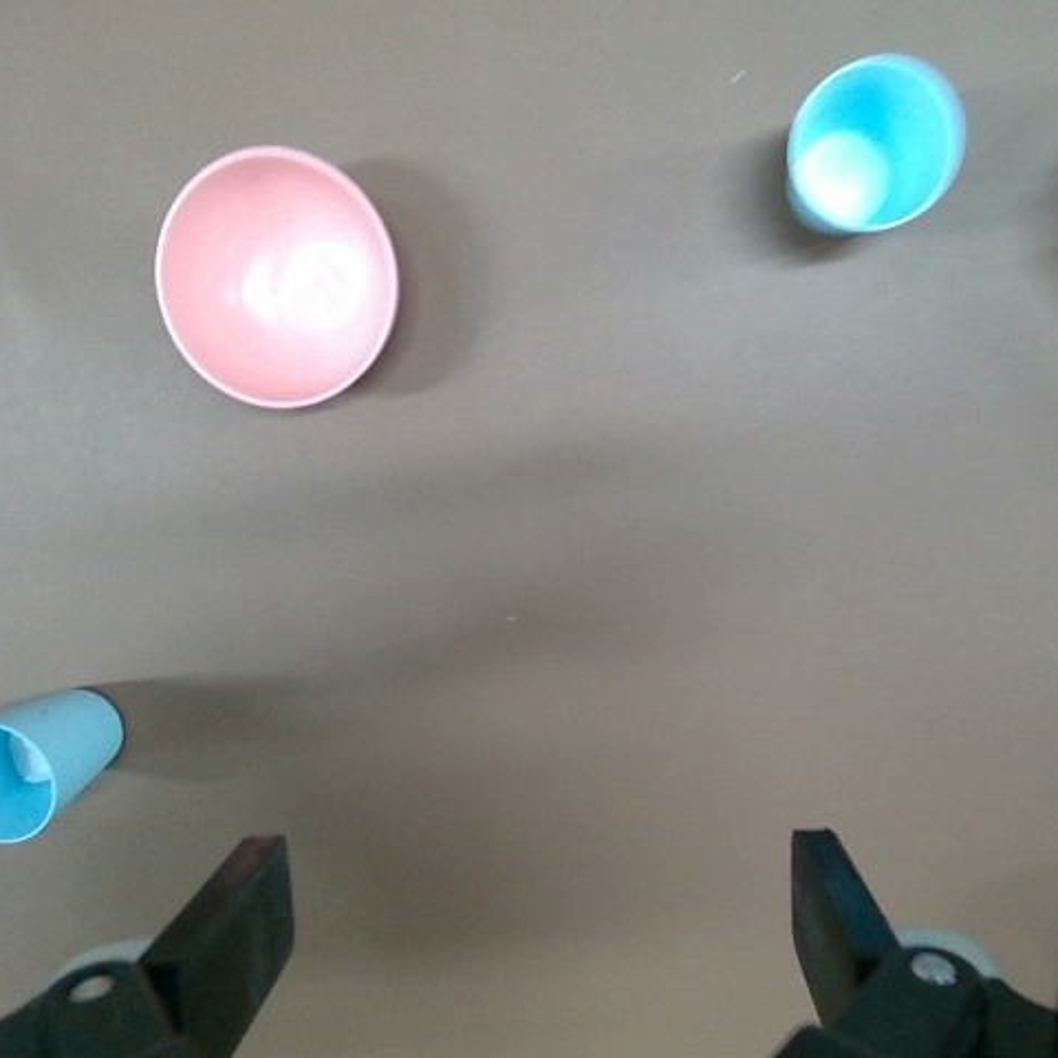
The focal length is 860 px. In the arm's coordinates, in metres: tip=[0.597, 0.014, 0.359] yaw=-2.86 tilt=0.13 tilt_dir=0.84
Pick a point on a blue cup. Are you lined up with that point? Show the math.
Blue cup: at (876, 137)
Where the gripper would land: (642, 520)
Error right in the image ~ 0.127 m
Error up in the image ~ 0.212 m
Image right, in the arm's axes = (cos(yaw), sin(yaw)) = (cos(-2.86), sin(-2.86)) = (-0.961, -0.278)
Image up, in the arm's axes = (-sin(yaw), cos(yaw)) = (0.278, -0.961)
Move = error right * image right + error up * image up = 0.127 * (-0.961, -0.278) + 0.212 * (0.278, -0.961) = (-0.063, -0.239) m
Goal = tip + move = (0.597, 0.014) + (-0.063, -0.239) = (0.534, -0.225) m
Length of the move = sqrt((-0.063)**2 + (-0.239)**2) = 0.247 m
Lined up (within 0.02 m)? 0.247 >= 0.02, so no
